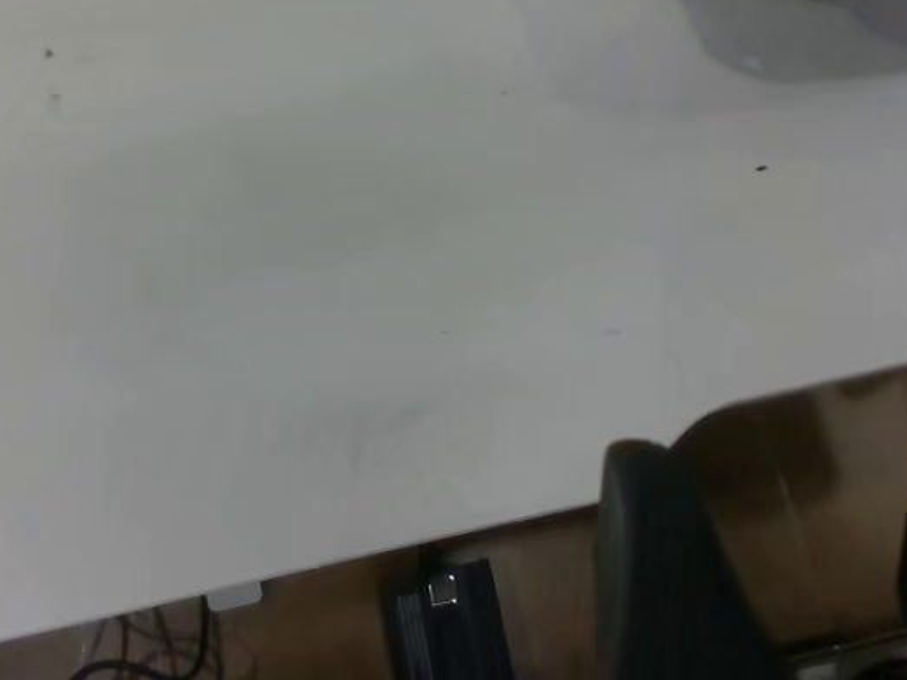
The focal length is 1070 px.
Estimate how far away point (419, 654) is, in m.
1.08
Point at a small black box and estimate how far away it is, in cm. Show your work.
Location: (449, 621)
Edge pixels: (384, 619), (501, 619)
Apparent size = 501 − 384 = 117 px
Physical size ≈ 12.0 cm
Distance = focal length × physical size / apparent size = 1070 × 12.0 / 117 = 109.7 cm
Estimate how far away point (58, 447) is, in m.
0.41
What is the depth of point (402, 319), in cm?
42.3
